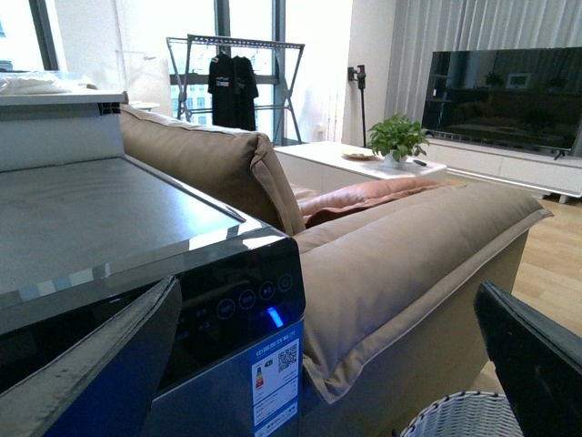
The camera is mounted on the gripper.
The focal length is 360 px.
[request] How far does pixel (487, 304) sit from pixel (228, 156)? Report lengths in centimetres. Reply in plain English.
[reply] distance from pixel (228, 156) to pixel (487, 304) is roughly 69.1 cm
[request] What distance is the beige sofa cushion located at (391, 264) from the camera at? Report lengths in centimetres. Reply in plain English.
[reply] From the look of it, the beige sofa cushion located at (391, 264) is 62.1 cm from the camera.
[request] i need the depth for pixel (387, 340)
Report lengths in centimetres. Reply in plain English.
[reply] The camera depth at pixel (387, 340) is 56.3 cm.
